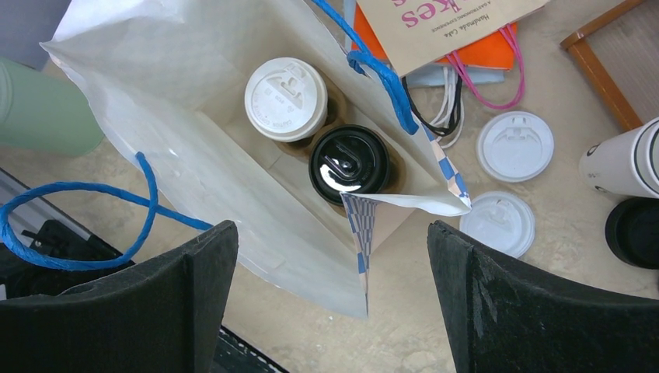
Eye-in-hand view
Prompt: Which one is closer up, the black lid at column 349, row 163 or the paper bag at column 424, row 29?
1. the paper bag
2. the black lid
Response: 2.

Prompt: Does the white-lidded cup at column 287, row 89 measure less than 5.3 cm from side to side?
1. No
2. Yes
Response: 1.

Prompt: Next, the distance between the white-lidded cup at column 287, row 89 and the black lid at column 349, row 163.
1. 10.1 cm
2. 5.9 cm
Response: 1.

